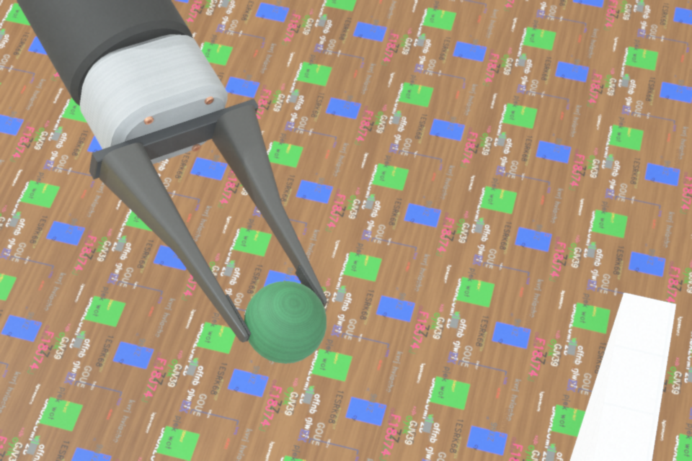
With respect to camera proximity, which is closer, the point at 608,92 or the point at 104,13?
the point at 104,13

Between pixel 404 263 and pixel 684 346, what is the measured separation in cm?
38.9

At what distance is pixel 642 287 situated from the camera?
1841mm

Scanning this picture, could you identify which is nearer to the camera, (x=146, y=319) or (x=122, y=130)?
(x=122, y=130)

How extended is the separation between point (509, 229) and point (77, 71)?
126.7 cm

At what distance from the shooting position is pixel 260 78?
205.1 centimetres

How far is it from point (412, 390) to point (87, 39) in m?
1.138

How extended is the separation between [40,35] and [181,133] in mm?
95

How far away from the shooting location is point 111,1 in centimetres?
68.3

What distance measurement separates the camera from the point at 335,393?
5.748 ft

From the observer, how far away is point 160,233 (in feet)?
2.171

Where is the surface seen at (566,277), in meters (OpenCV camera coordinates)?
(0.301, 0.064, 1.850)

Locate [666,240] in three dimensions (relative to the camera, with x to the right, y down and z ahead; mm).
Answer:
(445, 15, 1883)

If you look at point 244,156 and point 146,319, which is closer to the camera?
point 244,156

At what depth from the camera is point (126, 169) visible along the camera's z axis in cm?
66.0

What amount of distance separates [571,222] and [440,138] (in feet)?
0.767

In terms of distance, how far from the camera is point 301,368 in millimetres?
1773

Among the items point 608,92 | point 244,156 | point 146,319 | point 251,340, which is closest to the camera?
point 251,340

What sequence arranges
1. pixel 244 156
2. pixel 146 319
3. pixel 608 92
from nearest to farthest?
1. pixel 244 156
2. pixel 146 319
3. pixel 608 92

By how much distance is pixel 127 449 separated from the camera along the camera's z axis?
170.9cm

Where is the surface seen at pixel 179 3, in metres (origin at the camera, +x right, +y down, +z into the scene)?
(-0.262, -0.359, 2.138)

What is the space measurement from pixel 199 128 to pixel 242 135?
0.023m

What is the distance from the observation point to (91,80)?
26.64 inches
